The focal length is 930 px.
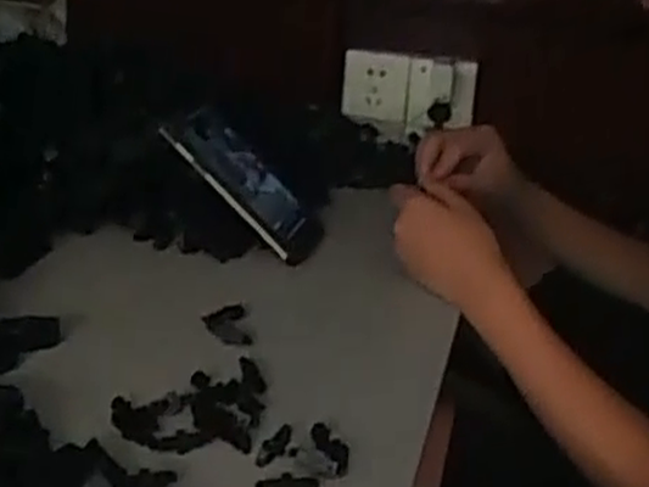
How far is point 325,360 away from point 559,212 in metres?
0.346

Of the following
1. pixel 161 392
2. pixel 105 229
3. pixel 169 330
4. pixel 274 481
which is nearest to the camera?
pixel 274 481

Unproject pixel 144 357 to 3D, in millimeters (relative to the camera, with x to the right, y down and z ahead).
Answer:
(-124, 78, 641)

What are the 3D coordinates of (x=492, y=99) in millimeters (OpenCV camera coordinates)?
(211, -182, 1181)

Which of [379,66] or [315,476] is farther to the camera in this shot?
[379,66]

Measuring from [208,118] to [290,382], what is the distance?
0.290 m

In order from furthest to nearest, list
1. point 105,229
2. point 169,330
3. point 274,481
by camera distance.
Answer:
point 105,229 → point 169,330 → point 274,481

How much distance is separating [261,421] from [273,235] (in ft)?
0.761

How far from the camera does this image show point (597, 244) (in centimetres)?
90.7

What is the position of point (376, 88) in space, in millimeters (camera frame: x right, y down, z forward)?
(66, -197, 1190)

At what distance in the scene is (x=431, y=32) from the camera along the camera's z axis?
49.22 inches

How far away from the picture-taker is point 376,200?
35.46 inches

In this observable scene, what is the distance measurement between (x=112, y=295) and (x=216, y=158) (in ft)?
0.500

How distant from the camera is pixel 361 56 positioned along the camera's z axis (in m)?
1.141

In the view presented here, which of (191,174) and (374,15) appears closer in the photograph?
(191,174)

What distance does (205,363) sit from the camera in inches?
24.92

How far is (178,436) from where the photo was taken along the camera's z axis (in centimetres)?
55.8

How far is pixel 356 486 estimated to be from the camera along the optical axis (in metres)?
0.543

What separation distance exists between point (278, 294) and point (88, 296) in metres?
0.146

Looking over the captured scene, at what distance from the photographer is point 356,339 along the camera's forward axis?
670 millimetres

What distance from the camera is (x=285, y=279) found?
0.765m

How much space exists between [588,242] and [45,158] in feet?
1.673
